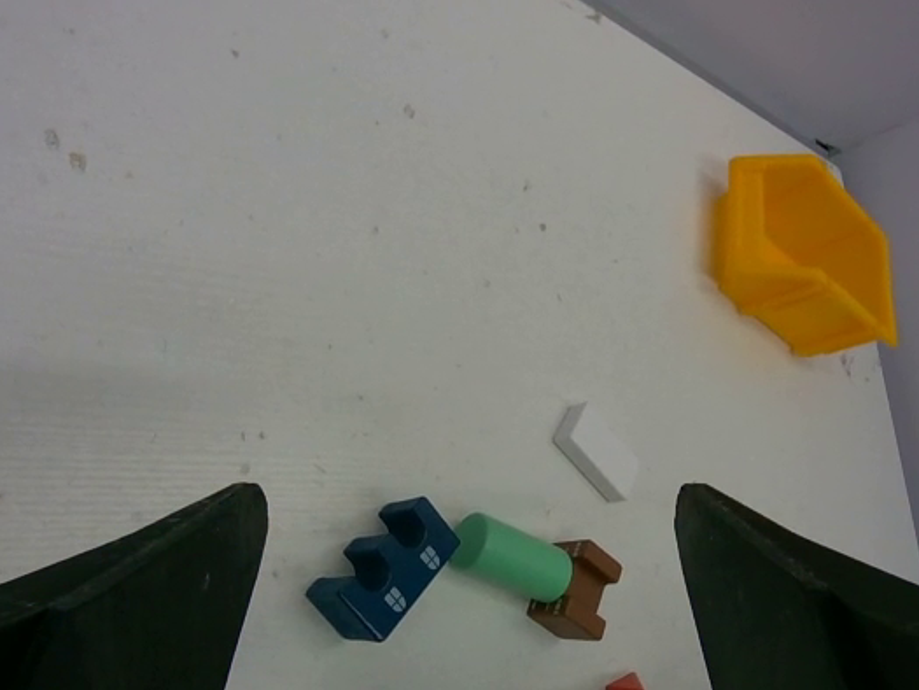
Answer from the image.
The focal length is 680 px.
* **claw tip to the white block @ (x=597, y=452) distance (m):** 0.269
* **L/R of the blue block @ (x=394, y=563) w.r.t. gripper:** left
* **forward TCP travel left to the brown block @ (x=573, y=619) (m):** 0.074
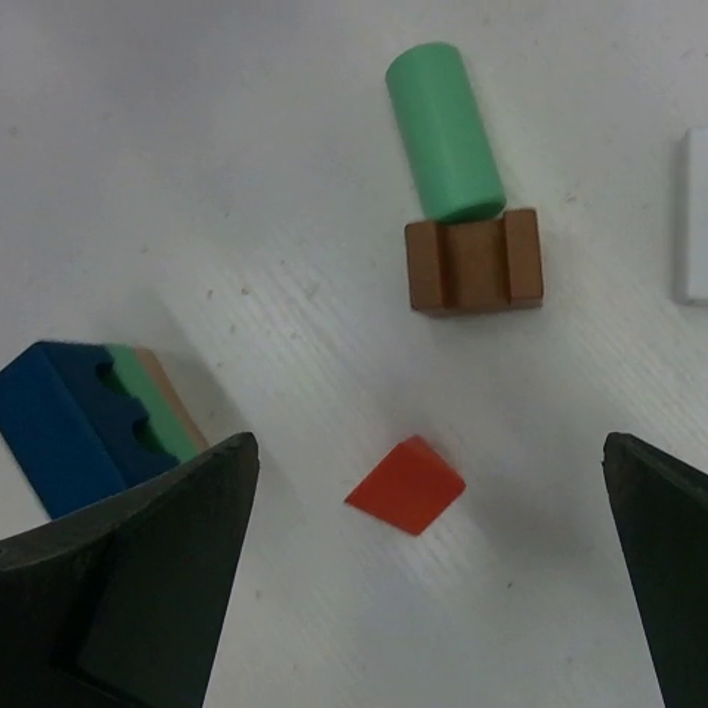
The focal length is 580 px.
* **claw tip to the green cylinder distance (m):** 0.101
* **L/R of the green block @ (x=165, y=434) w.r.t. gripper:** left
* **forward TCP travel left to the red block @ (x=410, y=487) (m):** 0.017
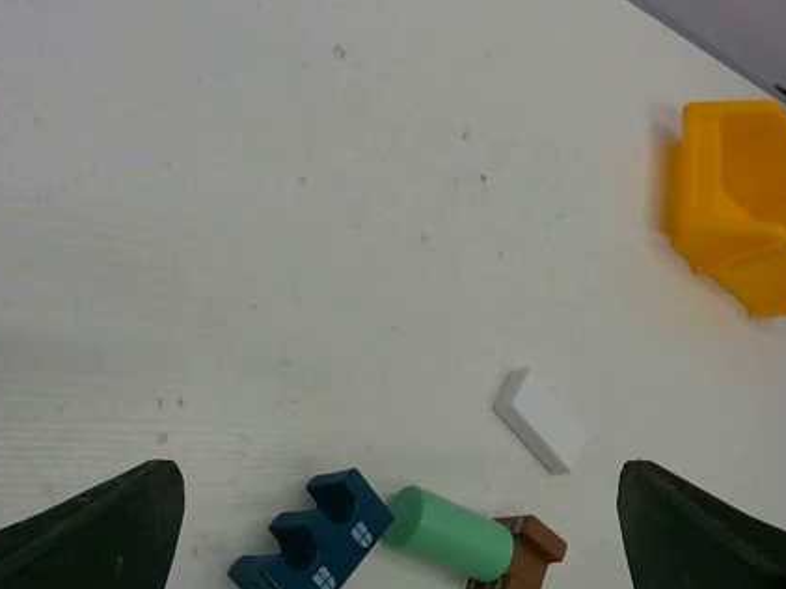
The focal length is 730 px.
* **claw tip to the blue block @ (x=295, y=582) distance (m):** 0.137
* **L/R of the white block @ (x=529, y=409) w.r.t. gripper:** right
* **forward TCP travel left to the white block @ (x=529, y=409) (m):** 0.179
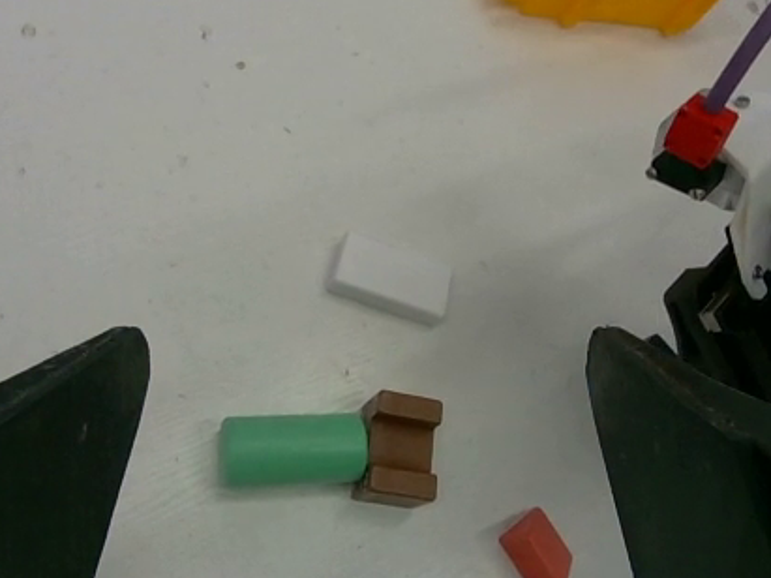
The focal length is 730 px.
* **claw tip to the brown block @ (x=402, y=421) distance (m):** 0.185
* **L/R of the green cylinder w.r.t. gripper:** left
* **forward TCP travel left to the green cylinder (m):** 0.060
